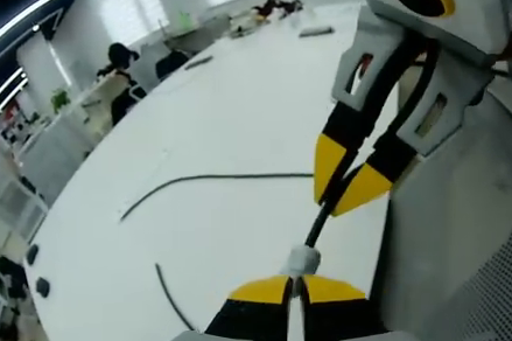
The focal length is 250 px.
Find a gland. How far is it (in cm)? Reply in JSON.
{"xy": [300, 261], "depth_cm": 11.5}
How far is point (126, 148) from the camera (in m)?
0.736
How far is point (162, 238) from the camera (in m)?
0.427
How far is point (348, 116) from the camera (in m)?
0.133
